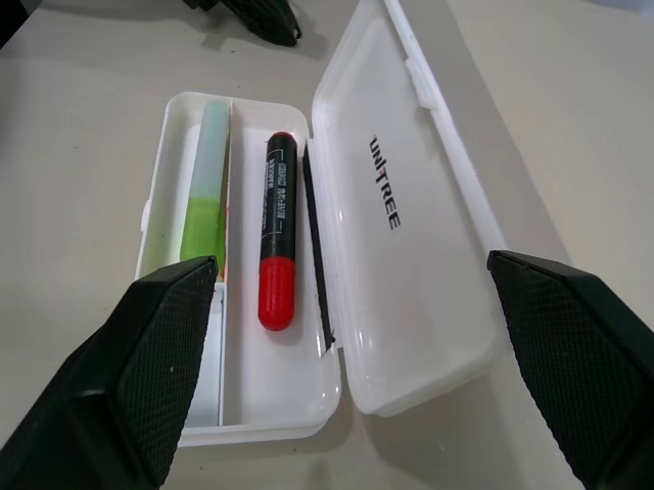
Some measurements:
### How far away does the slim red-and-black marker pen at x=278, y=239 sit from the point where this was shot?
19.9 cm

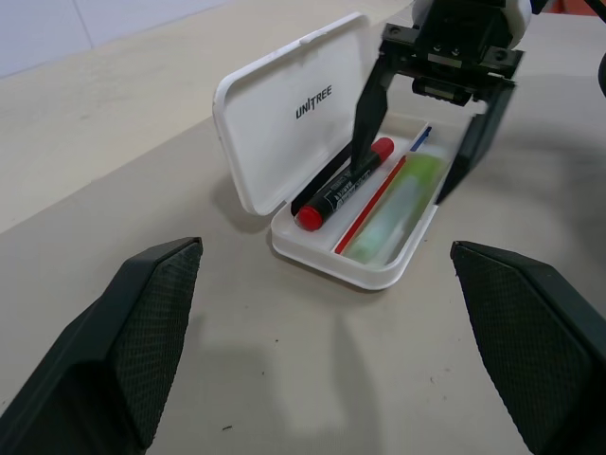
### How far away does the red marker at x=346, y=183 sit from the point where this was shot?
26.1 cm

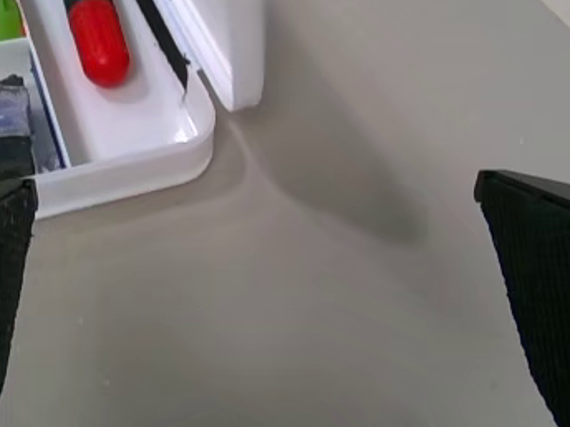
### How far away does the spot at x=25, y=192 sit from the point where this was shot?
9.4 cm

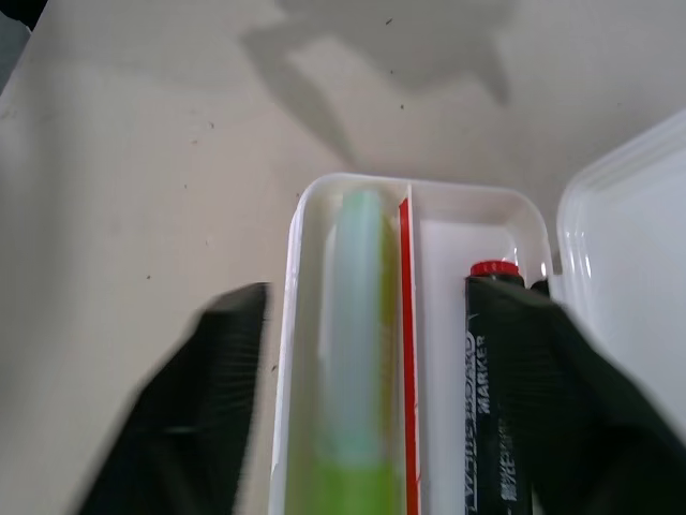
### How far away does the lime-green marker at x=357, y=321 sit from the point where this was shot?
14.2 cm

